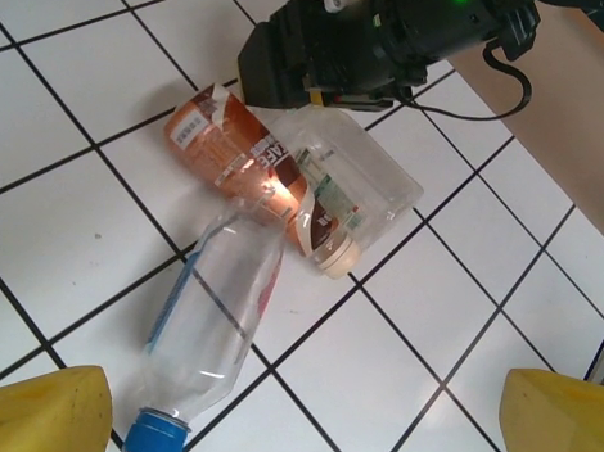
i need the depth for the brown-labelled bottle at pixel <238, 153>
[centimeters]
34 cm
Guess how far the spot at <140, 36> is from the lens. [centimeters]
41 cm
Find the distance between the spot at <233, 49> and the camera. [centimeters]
45 cm
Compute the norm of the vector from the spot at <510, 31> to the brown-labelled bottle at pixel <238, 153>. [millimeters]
179 mm
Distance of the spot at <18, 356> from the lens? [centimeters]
29 cm
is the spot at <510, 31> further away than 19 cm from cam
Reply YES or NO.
YES
